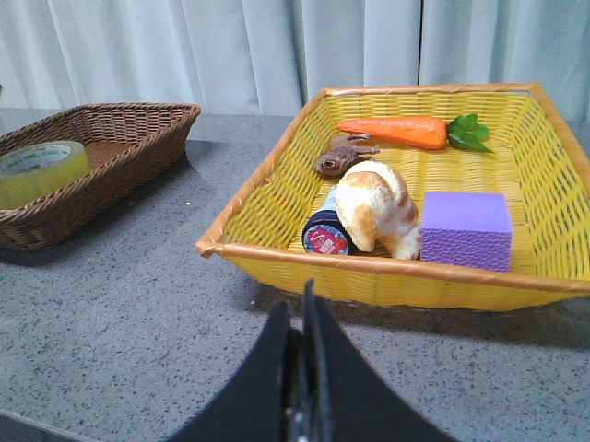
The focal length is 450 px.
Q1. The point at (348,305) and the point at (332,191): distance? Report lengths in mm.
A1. 114 mm.

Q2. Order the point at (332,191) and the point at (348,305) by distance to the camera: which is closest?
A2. The point at (348,305).

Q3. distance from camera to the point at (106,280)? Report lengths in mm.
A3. 424 mm.

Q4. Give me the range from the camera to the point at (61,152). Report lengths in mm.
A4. 564 mm.

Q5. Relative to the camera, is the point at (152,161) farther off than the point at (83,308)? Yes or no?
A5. Yes.

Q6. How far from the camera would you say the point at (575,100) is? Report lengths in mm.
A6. 663 mm.

